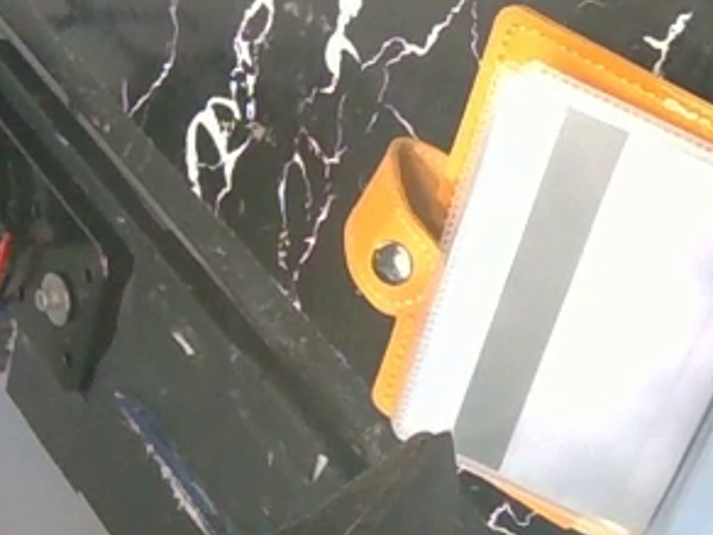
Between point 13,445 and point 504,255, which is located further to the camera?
point 13,445

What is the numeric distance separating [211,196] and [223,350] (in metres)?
0.051

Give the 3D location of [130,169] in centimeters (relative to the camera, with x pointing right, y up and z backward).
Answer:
(-7.3, 3.3, -39.1)

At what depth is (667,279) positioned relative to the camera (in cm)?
20.0

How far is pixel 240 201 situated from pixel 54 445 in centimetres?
17.7

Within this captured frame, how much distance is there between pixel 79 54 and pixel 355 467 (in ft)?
0.596

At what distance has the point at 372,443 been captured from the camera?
0.316 meters

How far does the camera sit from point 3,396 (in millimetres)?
500

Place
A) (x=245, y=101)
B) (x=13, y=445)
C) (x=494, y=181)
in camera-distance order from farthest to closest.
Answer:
(x=13, y=445)
(x=245, y=101)
(x=494, y=181)

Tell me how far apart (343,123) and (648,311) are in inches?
4.80

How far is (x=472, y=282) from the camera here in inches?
8.65

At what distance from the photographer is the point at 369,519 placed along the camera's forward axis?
10.8cm

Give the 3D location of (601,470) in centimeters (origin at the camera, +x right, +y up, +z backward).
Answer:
(5.2, -4.4, -22.2)

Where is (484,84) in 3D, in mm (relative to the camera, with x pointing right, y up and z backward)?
(27, 39, -225)

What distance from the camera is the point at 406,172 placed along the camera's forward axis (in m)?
0.237

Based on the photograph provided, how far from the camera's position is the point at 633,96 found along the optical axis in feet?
0.641

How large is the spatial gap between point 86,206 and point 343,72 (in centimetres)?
15.3

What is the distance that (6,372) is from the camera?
0.493 metres

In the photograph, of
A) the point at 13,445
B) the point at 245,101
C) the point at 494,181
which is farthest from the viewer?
the point at 13,445

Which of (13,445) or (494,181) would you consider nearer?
(494,181)

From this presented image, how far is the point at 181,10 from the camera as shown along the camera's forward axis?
35.1 cm

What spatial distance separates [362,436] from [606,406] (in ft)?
0.381
